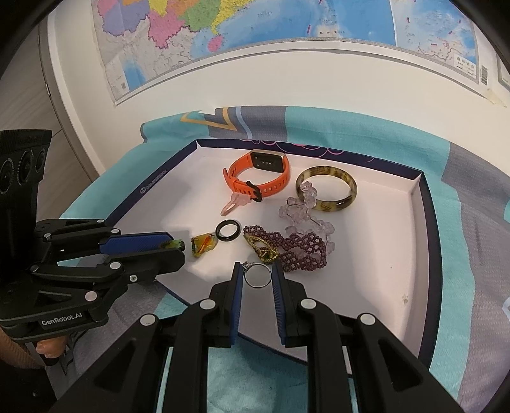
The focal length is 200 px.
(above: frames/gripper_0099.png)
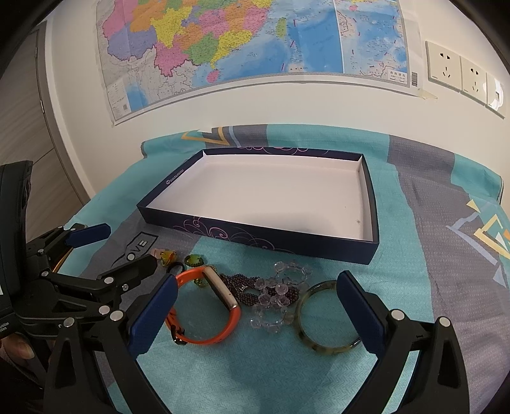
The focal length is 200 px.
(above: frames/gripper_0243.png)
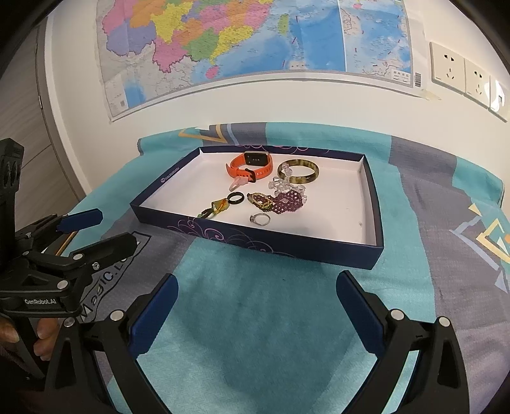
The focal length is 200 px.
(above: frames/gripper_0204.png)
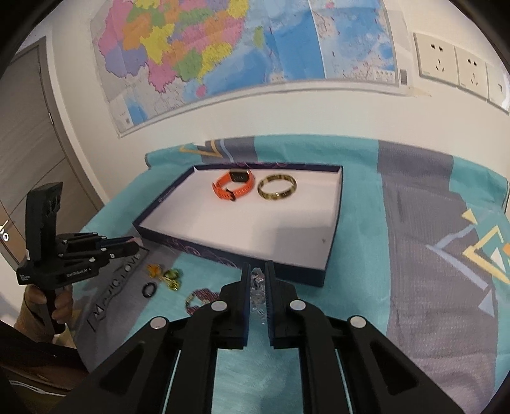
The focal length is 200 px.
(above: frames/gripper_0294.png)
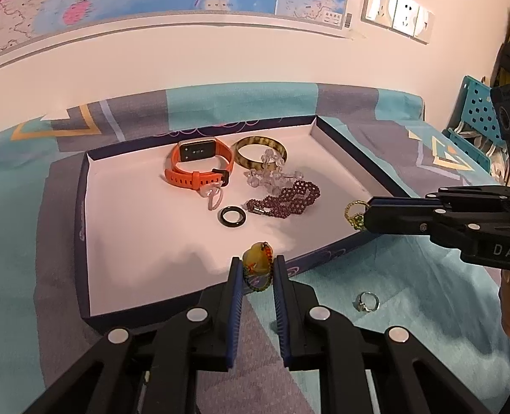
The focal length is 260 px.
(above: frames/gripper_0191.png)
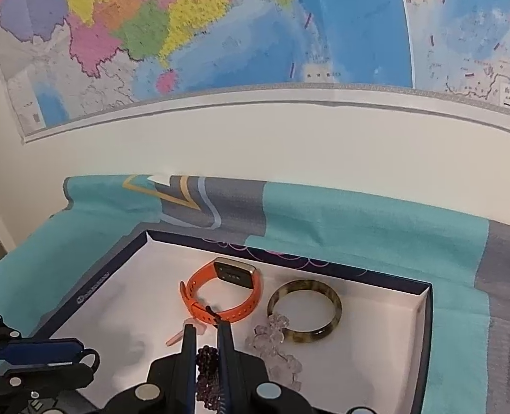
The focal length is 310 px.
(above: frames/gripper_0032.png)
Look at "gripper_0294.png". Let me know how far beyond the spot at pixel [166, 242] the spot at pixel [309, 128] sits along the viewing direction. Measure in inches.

3.7 inches

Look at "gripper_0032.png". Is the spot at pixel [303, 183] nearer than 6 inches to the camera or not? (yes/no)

no

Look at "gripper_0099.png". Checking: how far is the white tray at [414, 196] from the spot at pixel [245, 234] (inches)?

6.9 inches

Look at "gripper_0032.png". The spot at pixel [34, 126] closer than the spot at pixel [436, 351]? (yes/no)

no

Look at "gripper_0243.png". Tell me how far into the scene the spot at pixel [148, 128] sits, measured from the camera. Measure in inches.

20.3 inches

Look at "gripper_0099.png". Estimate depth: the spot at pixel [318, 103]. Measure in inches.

9.5 inches

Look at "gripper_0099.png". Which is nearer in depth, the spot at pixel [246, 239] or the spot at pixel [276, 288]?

the spot at pixel [276, 288]

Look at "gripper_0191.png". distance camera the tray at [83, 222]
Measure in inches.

7.0 inches

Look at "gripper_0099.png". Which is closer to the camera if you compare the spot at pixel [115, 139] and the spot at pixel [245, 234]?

the spot at pixel [245, 234]

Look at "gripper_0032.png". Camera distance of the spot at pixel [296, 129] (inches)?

12.6 inches

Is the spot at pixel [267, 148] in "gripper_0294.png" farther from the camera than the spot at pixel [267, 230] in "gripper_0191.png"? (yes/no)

yes

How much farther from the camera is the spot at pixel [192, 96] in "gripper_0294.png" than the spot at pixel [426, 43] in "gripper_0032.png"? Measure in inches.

7.0 inches

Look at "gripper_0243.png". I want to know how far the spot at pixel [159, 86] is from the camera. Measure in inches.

15.7 inches

